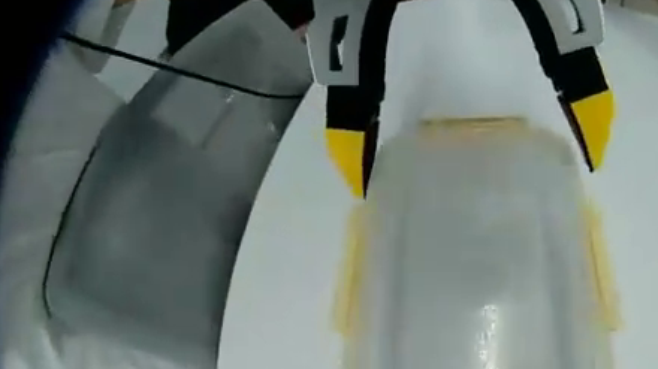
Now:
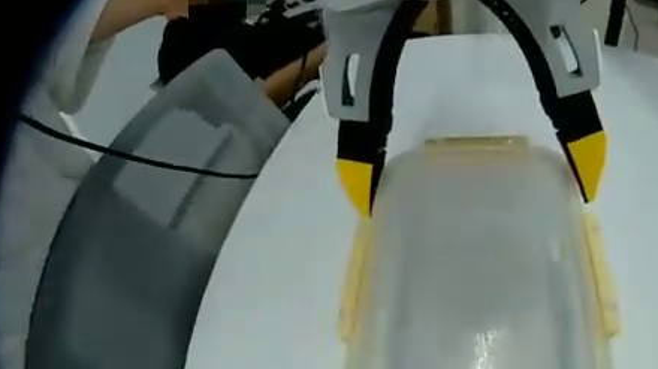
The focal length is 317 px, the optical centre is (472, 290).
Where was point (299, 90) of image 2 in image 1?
hidden
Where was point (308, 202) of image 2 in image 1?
hidden
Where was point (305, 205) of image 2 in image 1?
hidden
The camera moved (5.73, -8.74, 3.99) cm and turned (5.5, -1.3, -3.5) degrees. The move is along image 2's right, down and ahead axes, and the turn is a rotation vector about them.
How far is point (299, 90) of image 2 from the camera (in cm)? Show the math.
Match in image 1: hidden, so can't triangulate
Depth by eye ~ 53.2 cm
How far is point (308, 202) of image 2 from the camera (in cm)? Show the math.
Match in image 1: hidden, so can't triangulate
Depth by eye ~ 25.9 cm
